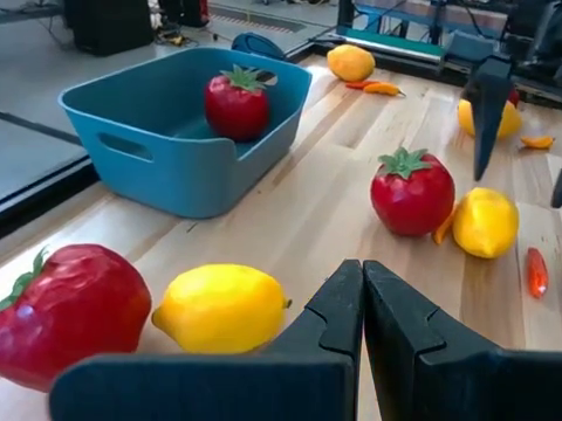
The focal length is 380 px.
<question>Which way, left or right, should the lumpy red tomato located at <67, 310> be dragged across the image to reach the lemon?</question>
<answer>Right.</answer>
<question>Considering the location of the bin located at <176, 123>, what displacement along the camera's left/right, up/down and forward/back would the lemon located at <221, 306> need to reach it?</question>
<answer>Left by 4.3 in, up by 5.7 in, forward by 8.3 in.</answer>
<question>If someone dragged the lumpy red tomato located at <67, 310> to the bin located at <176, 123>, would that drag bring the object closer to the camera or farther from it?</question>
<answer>Farther.</answer>
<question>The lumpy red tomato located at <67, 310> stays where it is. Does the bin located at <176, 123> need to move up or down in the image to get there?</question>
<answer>Down.</answer>
